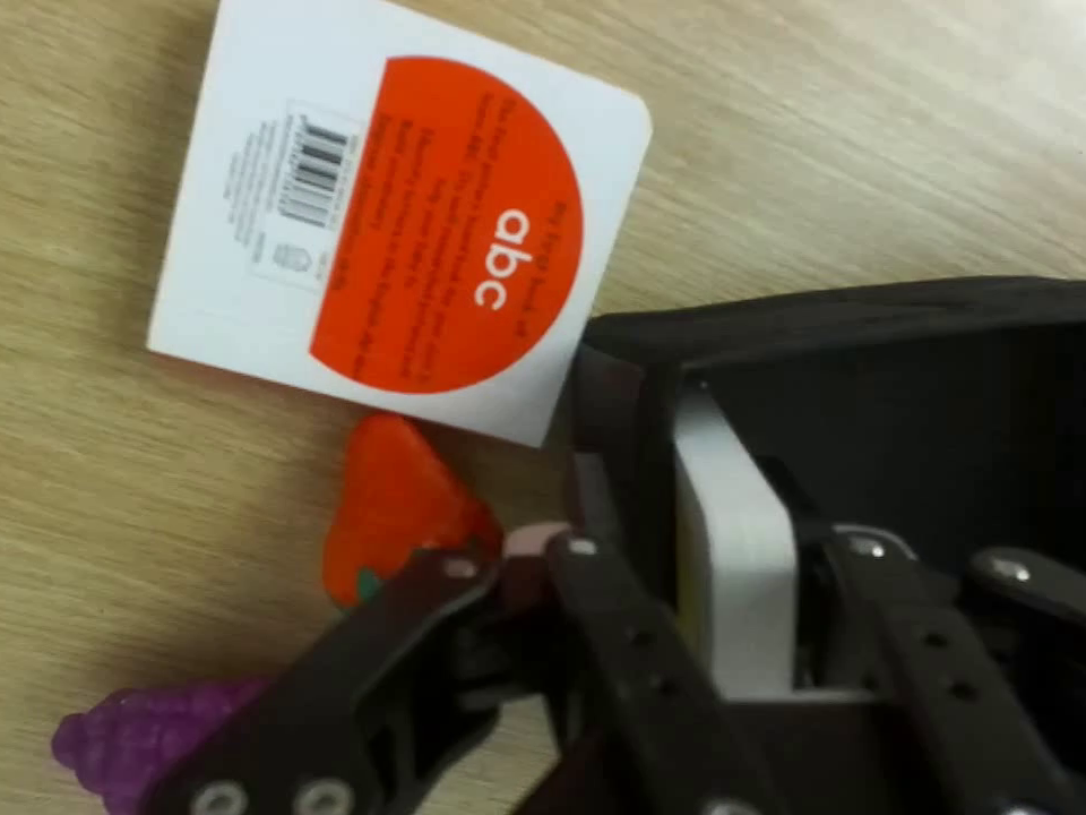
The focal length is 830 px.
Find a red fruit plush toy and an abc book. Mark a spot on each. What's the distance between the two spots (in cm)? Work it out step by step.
Red fruit plush toy: at (401, 504), depth ≈ 19.2 cm
Abc book: at (406, 228), depth ≈ 19.6 cm
Gap across the image ≈ 6.5 cm
Depth gap = 19.6 − 19.2 = 0.4 cm
Straight-line distance = √(gap across the image² + depth gap²) = √(6.5² + 0.4²) = 6.5 cm
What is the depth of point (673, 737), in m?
0.080
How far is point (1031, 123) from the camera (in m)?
0.242
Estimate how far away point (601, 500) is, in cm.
14.5
